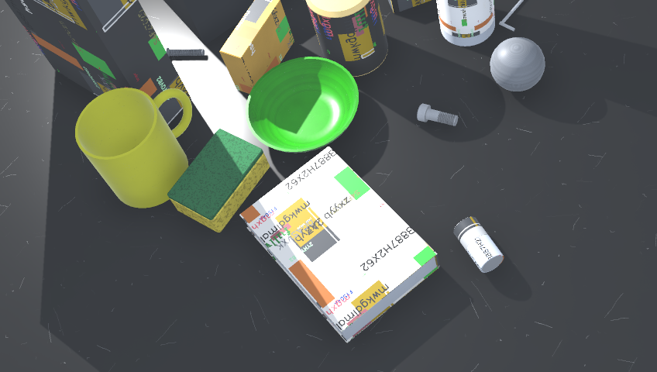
Let's figure out how wide the mug at pixel (x=122, y=132) is. [m] Just the number.
0.109

need width of the battery at pixel (x=478, y=244)
[m] Just the number.
0.025

depth from camera for the box at pixel (x=257, y=43)
[m] Just the number.
1.035

Can you measure the bolt at pixel (x=184, y=52) to the box at pixel (x=257, y=43) in m? Just the number.
0.126

Let me know the length of the battery at pixel (x=478, y=244). [m] Just the number.
0.055

how far away is the mug at pixel (x=122, y=132) from the camera in this shot
[m] Just the number.
1.042

Estimate how far from the lens the battery at pixel (x=478, y=244) is. [m] Just the number.
0.899

